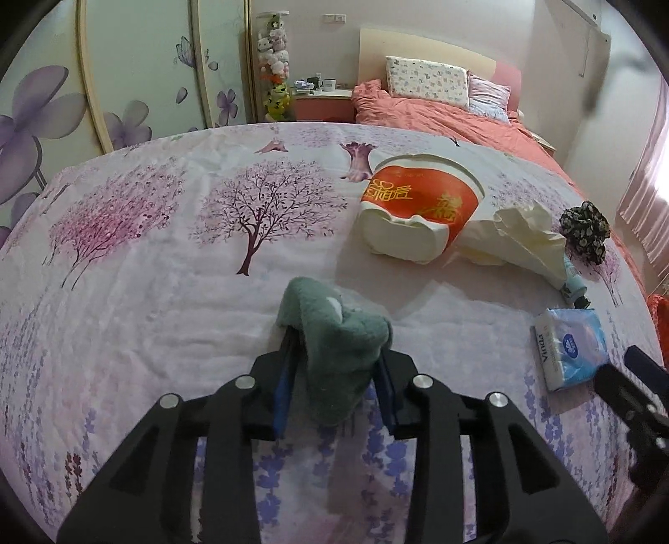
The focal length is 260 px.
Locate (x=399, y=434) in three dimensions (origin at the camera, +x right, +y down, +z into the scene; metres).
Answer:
(0.020, 0.049, 0.066)

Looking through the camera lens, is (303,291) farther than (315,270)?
No

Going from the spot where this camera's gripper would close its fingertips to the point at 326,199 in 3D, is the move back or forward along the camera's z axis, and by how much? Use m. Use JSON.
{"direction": "forward", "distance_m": 0.067}

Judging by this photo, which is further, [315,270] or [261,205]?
[261,205]

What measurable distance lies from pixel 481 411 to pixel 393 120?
4.134 ft

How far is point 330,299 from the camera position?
0.096 m

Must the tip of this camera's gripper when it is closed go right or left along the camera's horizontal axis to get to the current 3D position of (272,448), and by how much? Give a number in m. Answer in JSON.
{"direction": "left", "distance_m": 0.026}

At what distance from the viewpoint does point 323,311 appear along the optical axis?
0.092 metres

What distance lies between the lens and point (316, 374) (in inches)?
3.62

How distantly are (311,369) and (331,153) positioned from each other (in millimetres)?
229

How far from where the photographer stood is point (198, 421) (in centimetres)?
6.2

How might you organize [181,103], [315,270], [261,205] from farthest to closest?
1. [181,103]
2. [261,205]
3. [315,270]

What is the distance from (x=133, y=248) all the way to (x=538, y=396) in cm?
29.7

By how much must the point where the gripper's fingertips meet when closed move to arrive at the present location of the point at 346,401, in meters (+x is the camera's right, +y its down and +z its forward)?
(0.005, 0.016, -0.037)

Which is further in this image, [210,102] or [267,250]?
[210,102]

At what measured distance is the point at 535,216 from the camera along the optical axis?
13.5 cm

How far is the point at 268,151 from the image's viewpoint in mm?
254

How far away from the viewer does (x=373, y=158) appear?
25.0 centimetres

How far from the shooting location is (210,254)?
0.512ft

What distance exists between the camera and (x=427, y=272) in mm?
154

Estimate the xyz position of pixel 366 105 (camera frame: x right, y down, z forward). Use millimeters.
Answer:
(179, -919, 1180)

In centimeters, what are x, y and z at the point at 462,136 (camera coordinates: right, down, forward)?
(65.2, -69.7, 105.2)

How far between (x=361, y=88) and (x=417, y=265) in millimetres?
1738

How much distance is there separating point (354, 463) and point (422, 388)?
50mm

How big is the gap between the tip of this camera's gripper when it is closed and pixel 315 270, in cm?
4.3

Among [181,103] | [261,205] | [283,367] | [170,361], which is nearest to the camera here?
[283,367]

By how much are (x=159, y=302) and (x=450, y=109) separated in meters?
1.902
